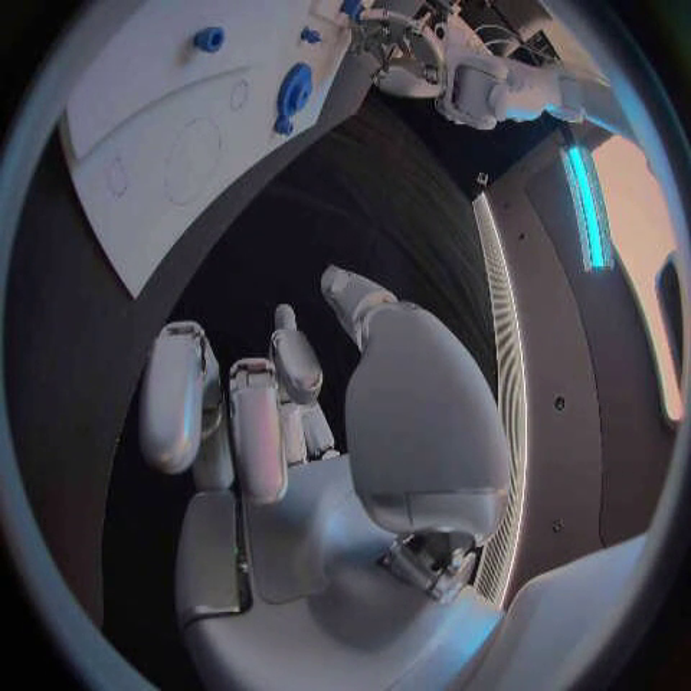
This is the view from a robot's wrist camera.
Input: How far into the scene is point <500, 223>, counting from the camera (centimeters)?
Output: 170.8 cm
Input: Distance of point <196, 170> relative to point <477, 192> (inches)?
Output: 128.8 in
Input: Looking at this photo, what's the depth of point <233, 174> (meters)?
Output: 0.176 m
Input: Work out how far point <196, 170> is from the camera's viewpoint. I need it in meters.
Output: 0.115 m
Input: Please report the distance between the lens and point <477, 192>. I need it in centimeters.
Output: 204.5 cm
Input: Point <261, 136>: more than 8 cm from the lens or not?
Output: yes
